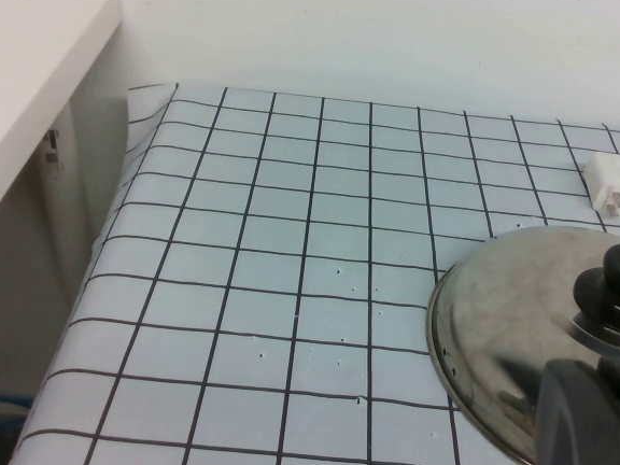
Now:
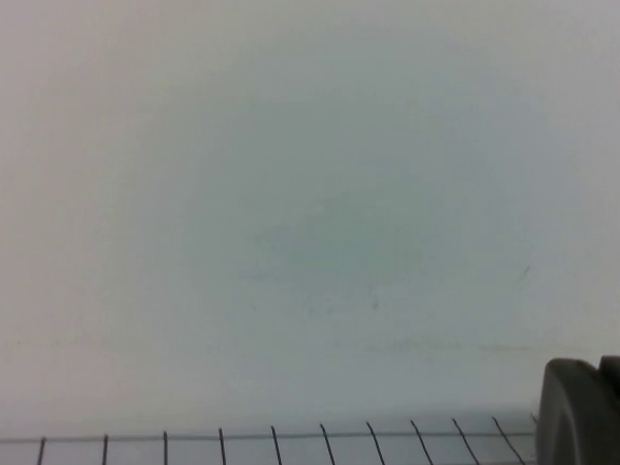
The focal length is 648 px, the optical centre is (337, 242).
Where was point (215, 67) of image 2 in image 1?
out of view
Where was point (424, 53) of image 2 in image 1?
out of view
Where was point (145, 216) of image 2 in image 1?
out of view
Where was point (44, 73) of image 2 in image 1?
out of view
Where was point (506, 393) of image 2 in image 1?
out of view
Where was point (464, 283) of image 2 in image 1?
out of view
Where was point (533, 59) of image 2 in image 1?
out of view
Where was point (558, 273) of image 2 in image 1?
out of view
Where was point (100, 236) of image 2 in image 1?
out of view
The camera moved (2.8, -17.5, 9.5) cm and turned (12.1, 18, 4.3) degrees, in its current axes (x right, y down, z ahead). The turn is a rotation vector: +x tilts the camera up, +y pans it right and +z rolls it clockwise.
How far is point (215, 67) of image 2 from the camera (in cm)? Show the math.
Same point in image 1: out of view, so can't triangulate
Depth ≈ 44.8 cm
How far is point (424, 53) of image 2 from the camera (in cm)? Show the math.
Same point in image 1: out of view, so can't triangulate
Depth ≈ 48.1 cm
